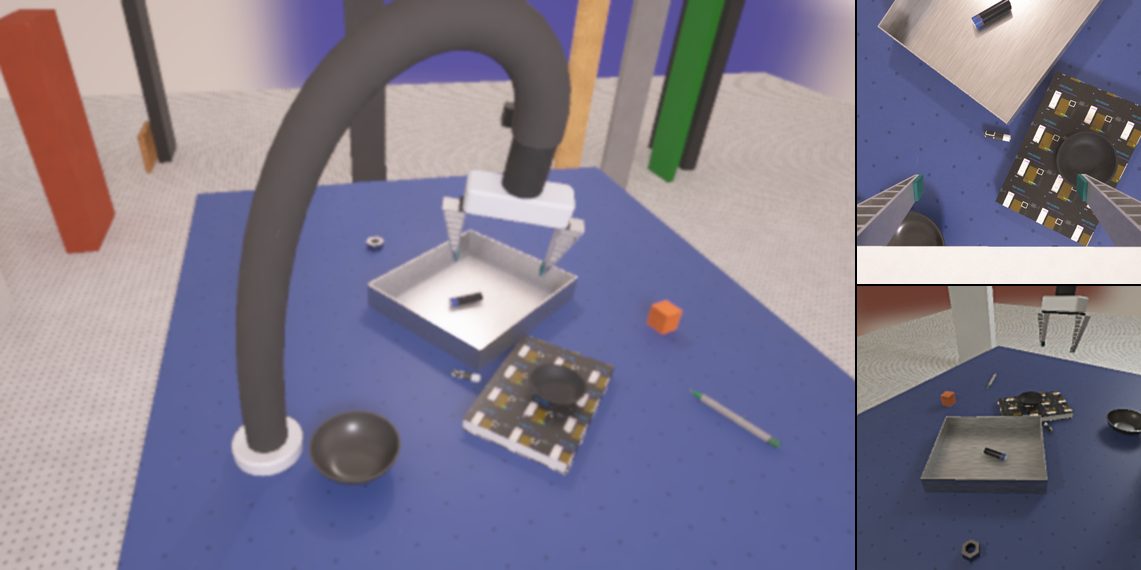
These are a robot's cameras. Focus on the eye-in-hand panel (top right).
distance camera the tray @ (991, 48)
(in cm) 40.1 centimetres
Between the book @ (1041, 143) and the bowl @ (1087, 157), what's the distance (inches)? 2.8 inches
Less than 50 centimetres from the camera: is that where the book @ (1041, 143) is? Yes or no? yes
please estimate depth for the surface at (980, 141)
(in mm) 406 millimetres
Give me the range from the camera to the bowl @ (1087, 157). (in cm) 36.5 centimetres
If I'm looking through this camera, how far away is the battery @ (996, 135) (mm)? 393 millimetres
